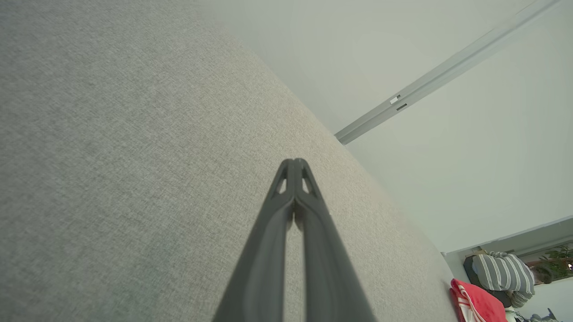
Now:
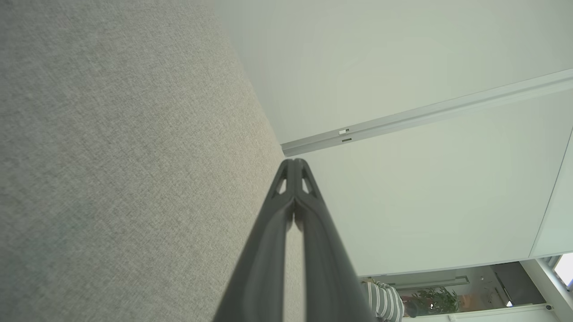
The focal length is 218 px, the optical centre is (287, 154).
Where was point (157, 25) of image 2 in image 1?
[194, 63]
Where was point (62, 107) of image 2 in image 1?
[148, 146]
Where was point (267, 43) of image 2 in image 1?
[288, 44]
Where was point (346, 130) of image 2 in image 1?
[398, 97]
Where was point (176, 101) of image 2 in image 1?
[227, 118]
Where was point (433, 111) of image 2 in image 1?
[492, 38]
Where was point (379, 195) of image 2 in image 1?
[461, 154]
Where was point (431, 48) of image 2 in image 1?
out of view
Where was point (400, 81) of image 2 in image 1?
[440, 22]
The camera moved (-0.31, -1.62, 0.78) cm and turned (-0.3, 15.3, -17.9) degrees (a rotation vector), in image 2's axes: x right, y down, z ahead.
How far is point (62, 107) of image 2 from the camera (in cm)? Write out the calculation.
Same point in image 1: (148, 146)
Lens distortion: too large to triangulate
Depth by eye ~ 11.4 cm
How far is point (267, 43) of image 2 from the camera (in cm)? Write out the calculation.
Same point in image 1: (288, 44)
Lens distortion: small
With the camera's turn undone = (288, 44) rotated by (0.3, -15.3, 17.9) degrees = (265, 38)
Shift in y = 38 - 43 = -5 px, too small to triangulate
Depth by eye ~ 59.4 cm
